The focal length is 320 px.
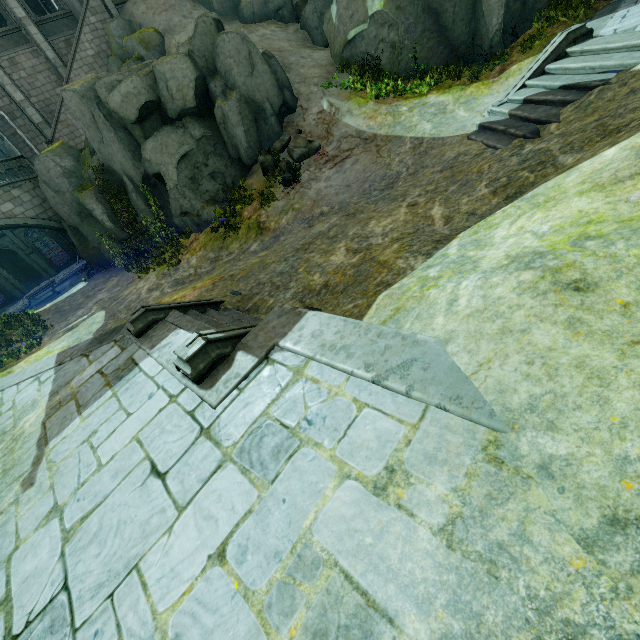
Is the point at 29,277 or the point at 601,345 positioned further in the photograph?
the point at 29,277

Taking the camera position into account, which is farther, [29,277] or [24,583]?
[29,277]

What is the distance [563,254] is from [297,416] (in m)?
2.94

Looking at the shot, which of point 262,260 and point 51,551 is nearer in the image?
point 51,551

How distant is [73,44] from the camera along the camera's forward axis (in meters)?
19.6

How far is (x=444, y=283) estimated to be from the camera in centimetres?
387

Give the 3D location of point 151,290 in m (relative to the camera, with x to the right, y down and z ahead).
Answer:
(-7.17, -1.26, 13.62)

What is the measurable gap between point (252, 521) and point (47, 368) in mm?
7691

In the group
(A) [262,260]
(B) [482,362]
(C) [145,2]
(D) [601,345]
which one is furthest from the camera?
(C) [145,2]

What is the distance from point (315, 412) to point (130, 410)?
3.13 meters

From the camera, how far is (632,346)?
6.93 ft

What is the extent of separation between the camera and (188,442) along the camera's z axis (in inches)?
144

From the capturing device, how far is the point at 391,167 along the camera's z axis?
37.8ft

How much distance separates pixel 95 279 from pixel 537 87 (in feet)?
79.9

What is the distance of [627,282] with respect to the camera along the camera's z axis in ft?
8.04

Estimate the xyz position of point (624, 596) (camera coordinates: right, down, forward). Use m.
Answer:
(1.46, 1.32, 1.53)

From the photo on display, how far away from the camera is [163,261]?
15.1m

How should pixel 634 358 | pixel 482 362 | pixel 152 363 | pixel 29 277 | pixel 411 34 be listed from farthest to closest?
pixel 29 277 → pixel 411 34 → pixel 152 363 → pixel 482 362 → pixel 634 358

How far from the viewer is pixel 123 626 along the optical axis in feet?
7.99

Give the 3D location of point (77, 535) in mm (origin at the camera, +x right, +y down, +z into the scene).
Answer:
(-2518, 2237, 3322)

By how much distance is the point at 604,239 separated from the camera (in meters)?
2.85

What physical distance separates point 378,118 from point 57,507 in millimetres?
15405

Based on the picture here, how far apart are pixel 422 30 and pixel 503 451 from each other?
58.1ft
